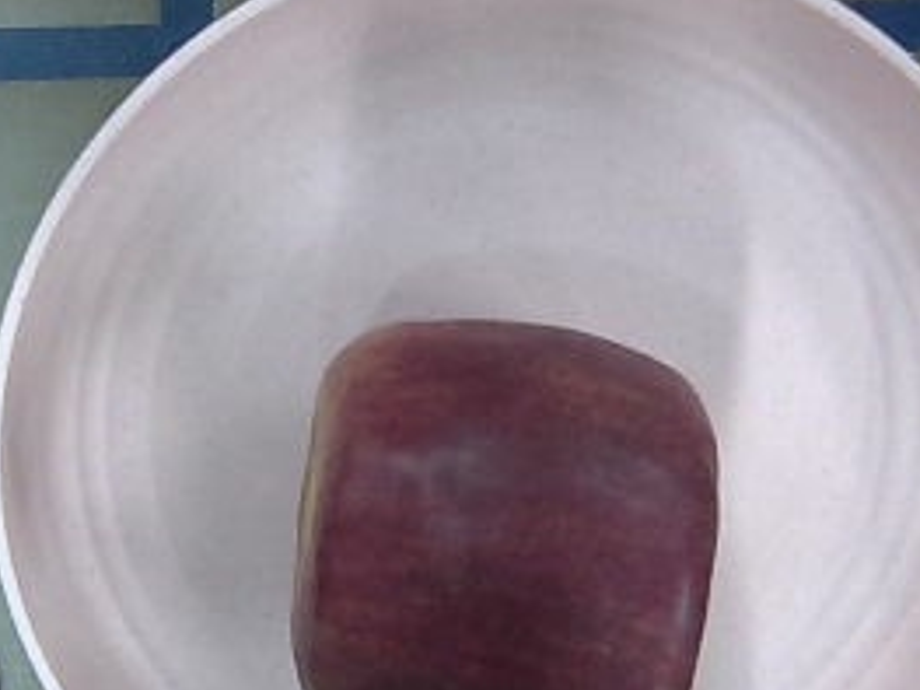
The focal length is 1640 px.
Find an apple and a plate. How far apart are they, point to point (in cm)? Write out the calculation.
Apple: at (512, 478), depth ~ 24.7 cm
Plate: at (599, 127), depth ~ 30.2 cm
Difference in the image plane ~ 6.2 cm
Depth difference = 30.2 - 24.7 = 5.5 cm
Distance = sqrt(difference in the image plane**2 + depth difference**2) = sqrt(6.2**2 + 5.5**2) = 8.3 cm
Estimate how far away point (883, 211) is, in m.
0.297
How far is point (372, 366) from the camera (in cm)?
26.6
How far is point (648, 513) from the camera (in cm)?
24.6
